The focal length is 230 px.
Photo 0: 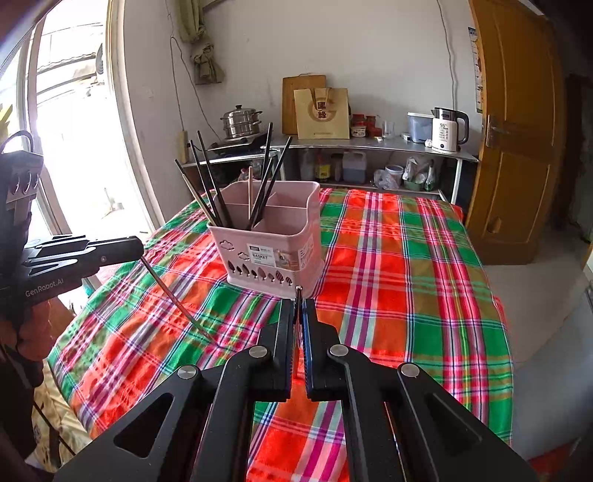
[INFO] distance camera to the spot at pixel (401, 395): 0.058 metres
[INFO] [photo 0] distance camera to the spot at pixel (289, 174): 1.353 metres
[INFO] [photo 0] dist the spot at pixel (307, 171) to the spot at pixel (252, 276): 1.322 metres
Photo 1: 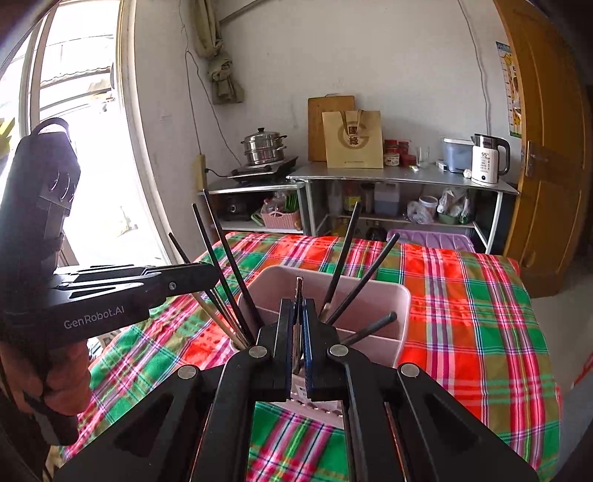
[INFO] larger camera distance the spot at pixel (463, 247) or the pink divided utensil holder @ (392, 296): The spot at pixel (463, 247)
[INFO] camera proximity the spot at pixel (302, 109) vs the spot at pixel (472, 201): The spot at pixel (472, 201)
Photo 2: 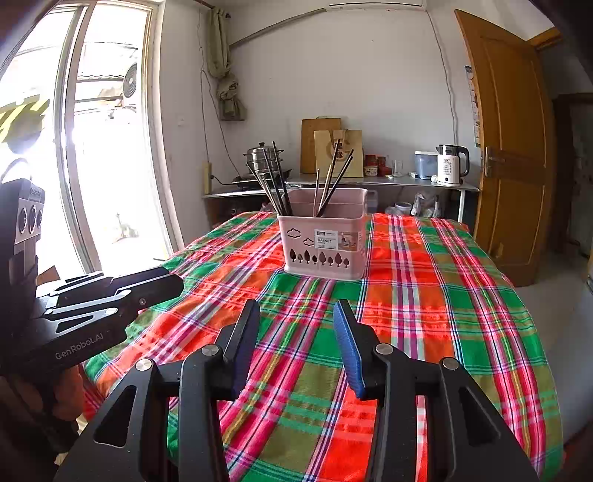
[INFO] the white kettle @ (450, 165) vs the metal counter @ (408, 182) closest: The white kettle
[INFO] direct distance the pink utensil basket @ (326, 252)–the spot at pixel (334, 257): 0.016 metres
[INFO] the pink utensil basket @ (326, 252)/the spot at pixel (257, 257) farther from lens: The spot at pixel (257, 257)
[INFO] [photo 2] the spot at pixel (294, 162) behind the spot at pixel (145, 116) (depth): 0.680 metres
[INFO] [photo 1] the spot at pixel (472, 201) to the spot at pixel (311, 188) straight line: 1.022 metres
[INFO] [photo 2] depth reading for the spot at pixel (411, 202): 1.534 metres
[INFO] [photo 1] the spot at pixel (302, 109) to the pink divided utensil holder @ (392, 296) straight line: 1.494 metres
